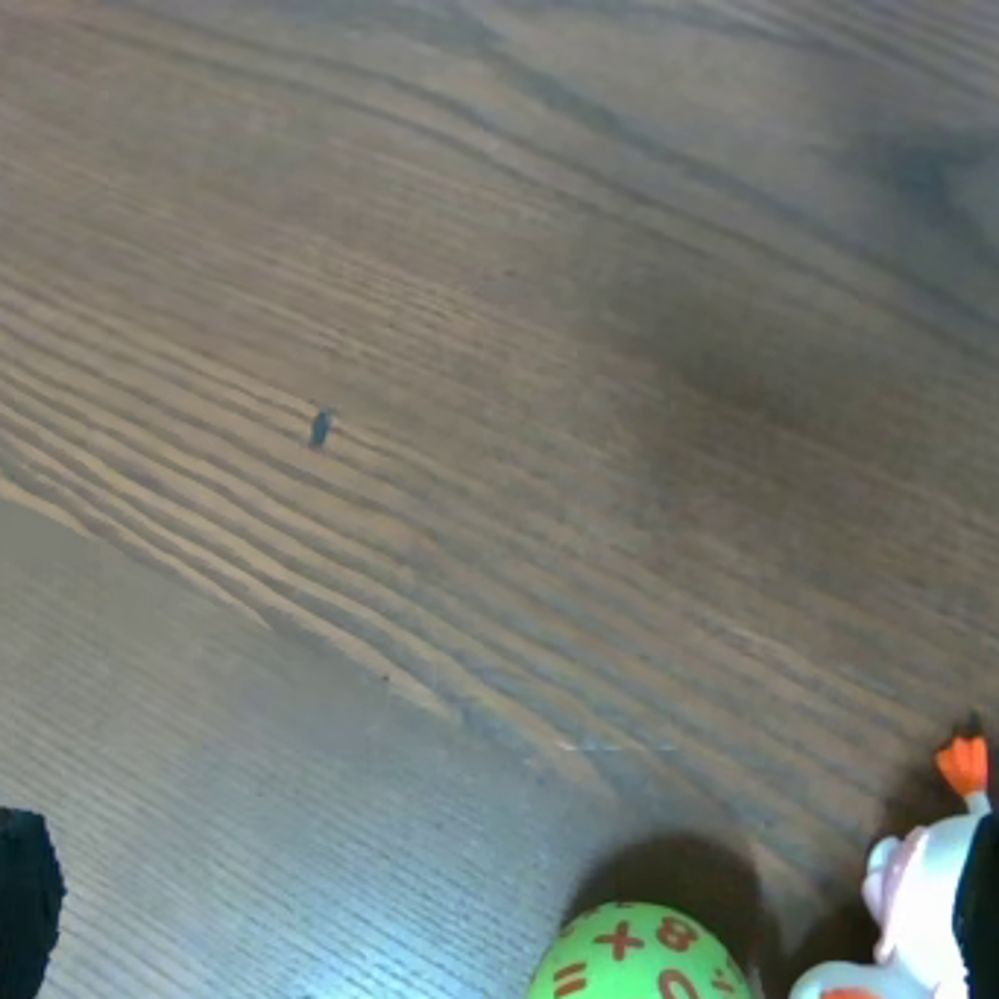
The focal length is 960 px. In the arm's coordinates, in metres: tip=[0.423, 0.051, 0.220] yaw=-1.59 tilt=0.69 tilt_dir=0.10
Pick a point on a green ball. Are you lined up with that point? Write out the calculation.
Green ball: at (637, 991)
Spot straight below the gripper: (553, 786)
Gap right in the image ≈ 0.024 m
Gap up in the image ≈ -0.051 m
Image right, in the arm's axes = (cos(yaw), sin(yaw)) = (cos(-1.59), sin(-1.59)) = (-0.019, -1.000)
Image up, in the arm's axes = (-sin(yaw), cos(yaw)) = (1.000, -0.019)
Move = gap right × image right + gap up × image up = 0.024 × (-0.019, -1.000) + (-0.051) × (1.000, -0.019) = (-0.051, -0.023) m
New position = tip + move = (0.423, 0.051) + (-0.051, -0.023) = (0.372, 0.028) m
Length of the move = √((-0.051)² + (-0.023)²) = 0.056 m
Lined up (within 0.02 m)? 0.056 ≥ 0.02, so no
